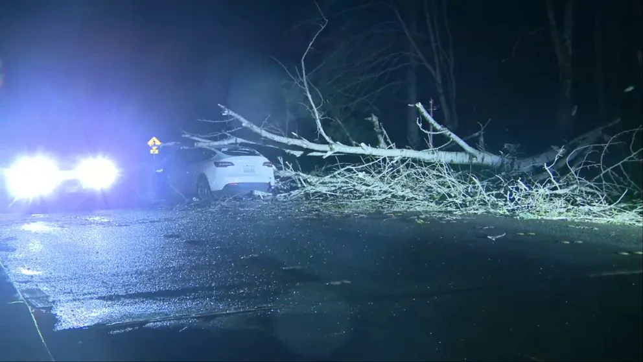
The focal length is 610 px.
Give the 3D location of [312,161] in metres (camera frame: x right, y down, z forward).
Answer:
(-0.28, -0.63, 19.19)

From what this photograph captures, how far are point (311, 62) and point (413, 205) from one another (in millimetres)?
8228

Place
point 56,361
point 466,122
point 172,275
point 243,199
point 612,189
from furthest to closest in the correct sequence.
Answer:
point 466,122 > point 243,199 > point 612,189 > point 172,275 > point 56,361

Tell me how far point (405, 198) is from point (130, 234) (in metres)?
5.33

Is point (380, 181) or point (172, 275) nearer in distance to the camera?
point (172, 275)

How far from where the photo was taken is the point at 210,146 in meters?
14.4

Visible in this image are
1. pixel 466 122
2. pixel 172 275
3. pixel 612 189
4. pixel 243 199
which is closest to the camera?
pixel 172 275

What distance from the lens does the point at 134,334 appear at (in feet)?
15.8

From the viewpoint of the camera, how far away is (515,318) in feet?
16.8

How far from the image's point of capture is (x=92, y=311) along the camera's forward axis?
5398mm

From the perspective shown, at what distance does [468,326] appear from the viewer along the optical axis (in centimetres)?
496

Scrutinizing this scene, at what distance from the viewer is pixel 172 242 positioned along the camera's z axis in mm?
8836

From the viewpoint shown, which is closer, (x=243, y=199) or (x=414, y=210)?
(x=414, y=210)

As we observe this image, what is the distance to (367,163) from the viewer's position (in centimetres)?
1203

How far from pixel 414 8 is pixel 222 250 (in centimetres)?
1320

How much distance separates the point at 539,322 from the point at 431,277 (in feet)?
5.09

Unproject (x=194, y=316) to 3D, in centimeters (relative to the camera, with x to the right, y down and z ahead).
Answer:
(-110, 118, 527)

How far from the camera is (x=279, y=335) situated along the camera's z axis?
15.8ft

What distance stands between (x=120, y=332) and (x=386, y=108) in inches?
681

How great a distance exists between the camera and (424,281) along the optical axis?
249 inches

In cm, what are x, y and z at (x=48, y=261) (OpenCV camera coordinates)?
(-340, 100, 754)

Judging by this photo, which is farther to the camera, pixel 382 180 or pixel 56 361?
pixel 382 180

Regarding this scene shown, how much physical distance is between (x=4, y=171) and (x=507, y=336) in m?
11.3
